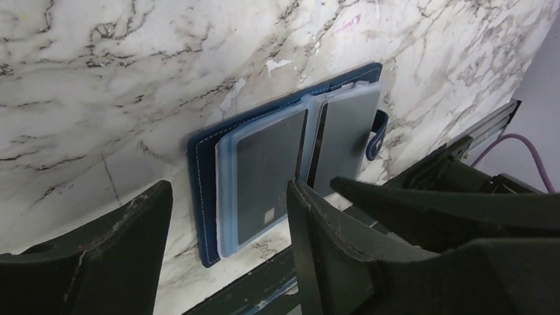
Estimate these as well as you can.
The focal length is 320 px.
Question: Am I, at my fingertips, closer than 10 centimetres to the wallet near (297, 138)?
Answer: Yes.

